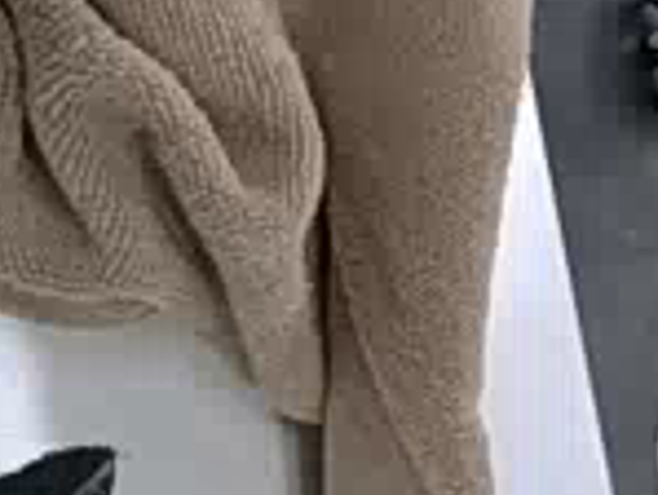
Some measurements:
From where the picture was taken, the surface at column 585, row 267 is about 140.4 inches away.
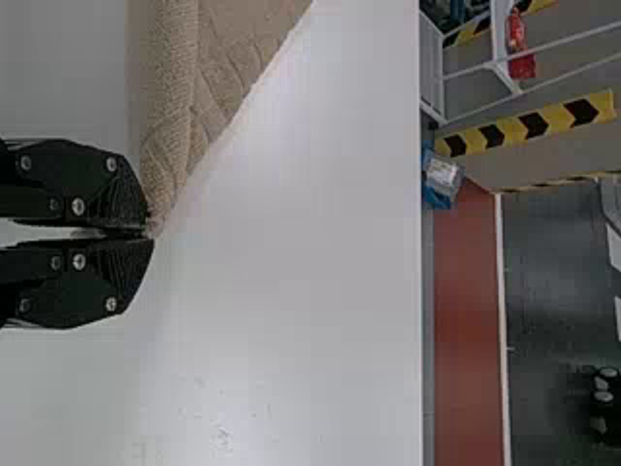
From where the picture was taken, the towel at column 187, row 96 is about 10.5 inches away.
